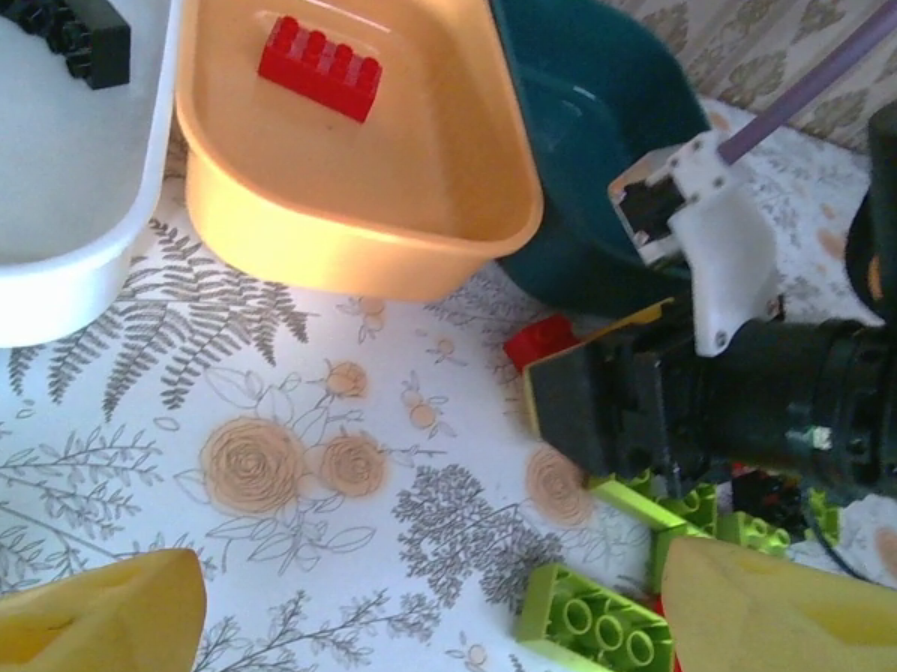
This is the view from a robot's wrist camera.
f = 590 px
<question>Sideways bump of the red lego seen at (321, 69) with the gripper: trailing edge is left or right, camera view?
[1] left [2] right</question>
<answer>2</answer>
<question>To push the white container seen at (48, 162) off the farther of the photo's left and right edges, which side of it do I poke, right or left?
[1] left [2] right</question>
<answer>1</answer>
